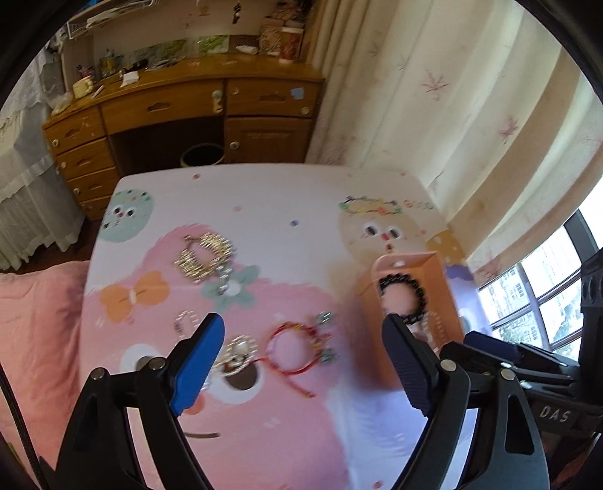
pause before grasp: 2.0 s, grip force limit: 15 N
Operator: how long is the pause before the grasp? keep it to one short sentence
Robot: the pause before the grasp is 2.0 s.
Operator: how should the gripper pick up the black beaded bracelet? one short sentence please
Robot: pinch it gently by the beads and lift it slowly so the string doesn't stretch or snap.
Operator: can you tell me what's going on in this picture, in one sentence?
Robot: a gripper with two dark jaws is over a pastel cartoon-patterned table with several pieces of jewelry and a peach-colored tray, with a wooden desk and curtains behind it.
Operator: Checking: how far is the point at (167, 81) from my camera right now? (Unit: millimetres) A rough figure will do. Digits only.
Robot: 507
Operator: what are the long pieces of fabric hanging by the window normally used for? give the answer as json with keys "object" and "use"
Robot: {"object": "curtain", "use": "blocking light and giving privacy at a window"}
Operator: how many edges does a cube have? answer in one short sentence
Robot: a cube has 12 edges.
Operator: i need the depth for the gold jewelry seen at (206, 259)
(Unit: millimetres) A rough figure will do. Digits only.
Robot: 291
